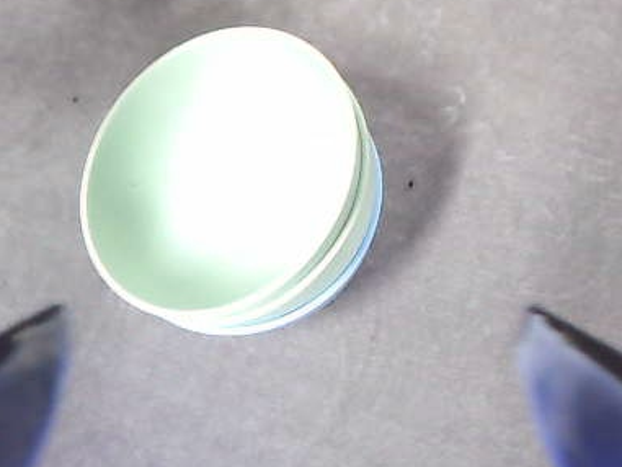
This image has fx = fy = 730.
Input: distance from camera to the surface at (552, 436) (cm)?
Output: Somewhere near 8.9 cm.
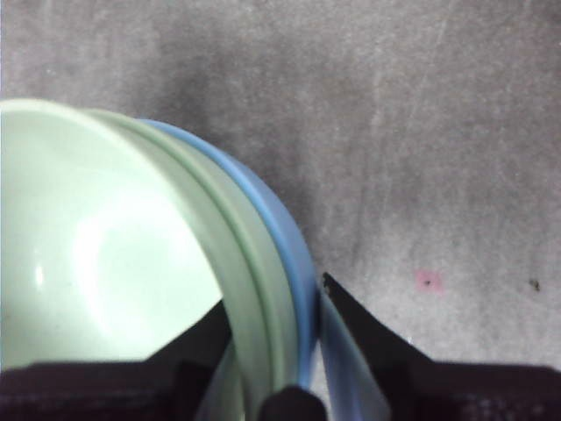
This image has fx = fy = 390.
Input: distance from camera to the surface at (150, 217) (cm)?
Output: Somewhere near 15.1 cm.
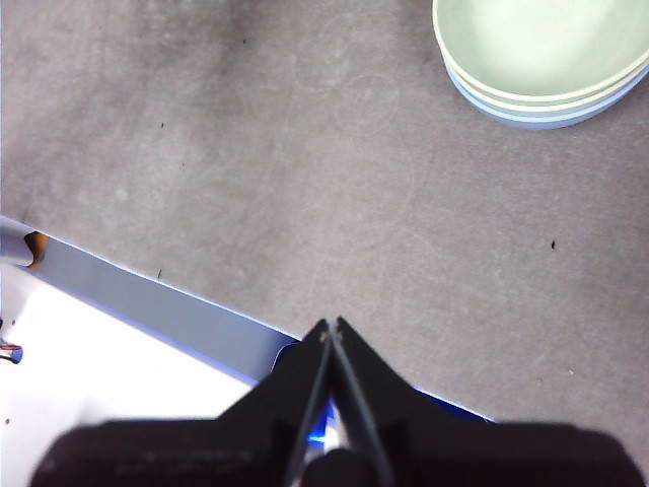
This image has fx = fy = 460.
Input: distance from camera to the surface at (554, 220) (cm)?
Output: Somewhere near 32.3 cm.
